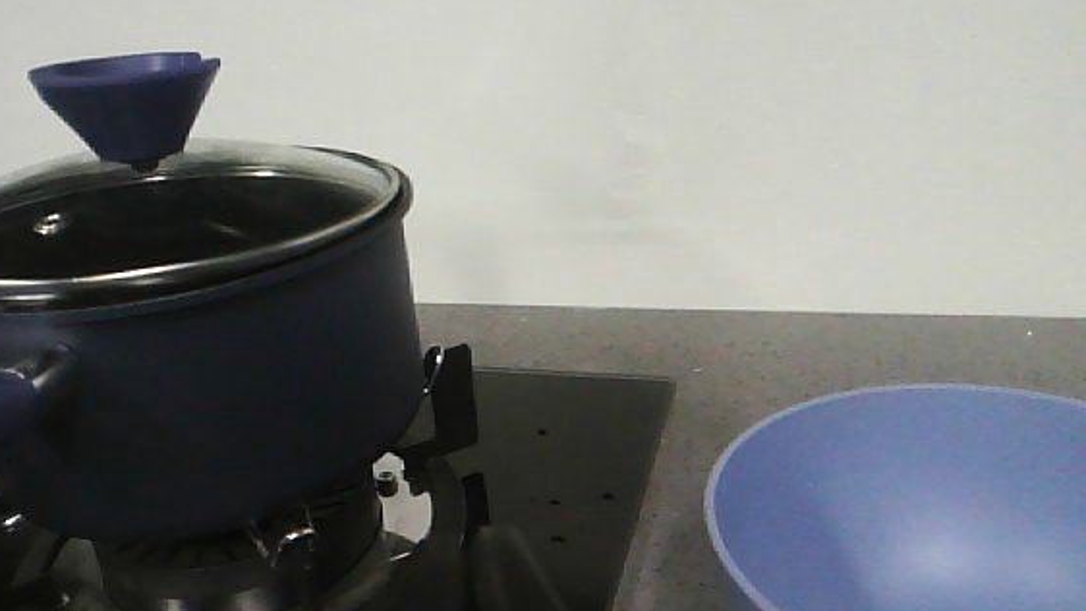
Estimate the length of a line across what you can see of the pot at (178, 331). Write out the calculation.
Real size ≈ 16.3 cm
Edge pixels: (137, 57), (137, 536)
Size in pixels = 536 - 57 = 479 px
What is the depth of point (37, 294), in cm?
25.8
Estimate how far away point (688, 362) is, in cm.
51.9
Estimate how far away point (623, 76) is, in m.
0.55
